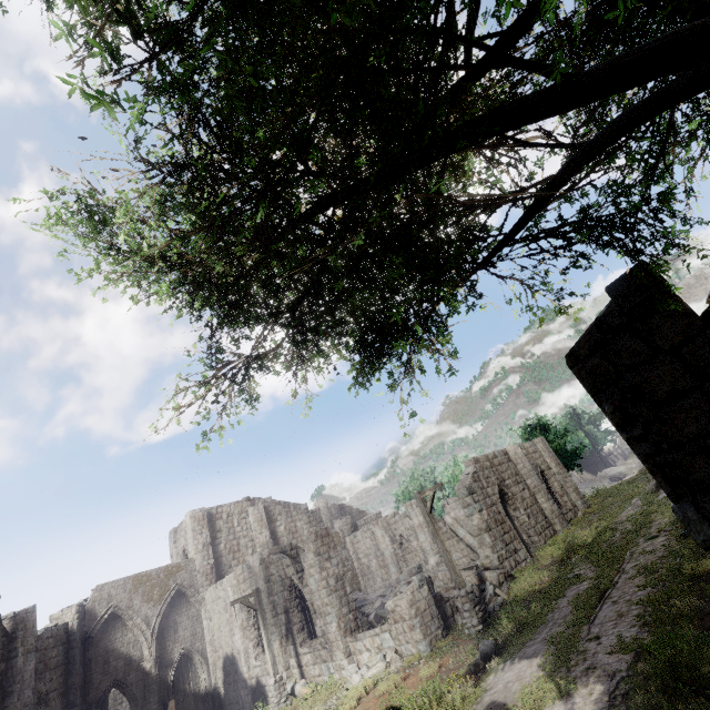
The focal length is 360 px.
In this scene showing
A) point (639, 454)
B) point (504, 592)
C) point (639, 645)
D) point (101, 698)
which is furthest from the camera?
point (101, 698)

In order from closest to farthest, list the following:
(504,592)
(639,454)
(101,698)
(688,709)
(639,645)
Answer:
(639,454) → (688,709) → (639,645) → (504,592) → (101,698)

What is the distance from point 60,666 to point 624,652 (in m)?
26.6

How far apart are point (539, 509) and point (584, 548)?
7.73m

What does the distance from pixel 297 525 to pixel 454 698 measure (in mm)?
27857

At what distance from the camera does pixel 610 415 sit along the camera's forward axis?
14.1 ft

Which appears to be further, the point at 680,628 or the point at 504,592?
the point at 504,592

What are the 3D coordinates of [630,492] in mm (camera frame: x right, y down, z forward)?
(18152, 9021, 23375)

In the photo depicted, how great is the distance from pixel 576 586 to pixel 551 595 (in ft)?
3.11

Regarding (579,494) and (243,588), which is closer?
(243,588)

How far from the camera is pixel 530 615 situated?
10.5m

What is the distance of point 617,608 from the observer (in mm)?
8805

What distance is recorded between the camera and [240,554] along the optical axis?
29.4 meters

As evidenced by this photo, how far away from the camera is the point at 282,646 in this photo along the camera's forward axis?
1839 cm

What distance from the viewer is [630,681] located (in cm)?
595

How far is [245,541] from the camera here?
30172 millimetres

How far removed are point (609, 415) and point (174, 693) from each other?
30.8 m

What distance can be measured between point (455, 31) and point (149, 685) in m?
32.0

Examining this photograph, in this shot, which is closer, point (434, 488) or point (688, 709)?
point (688, 709)

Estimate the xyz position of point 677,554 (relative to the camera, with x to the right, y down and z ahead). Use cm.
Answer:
(922, 570, 1016)

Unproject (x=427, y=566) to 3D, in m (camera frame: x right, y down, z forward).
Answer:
(5.76, 16.74, 28.12)

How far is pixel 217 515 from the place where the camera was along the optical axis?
98.9 feet

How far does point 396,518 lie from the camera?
31.7m
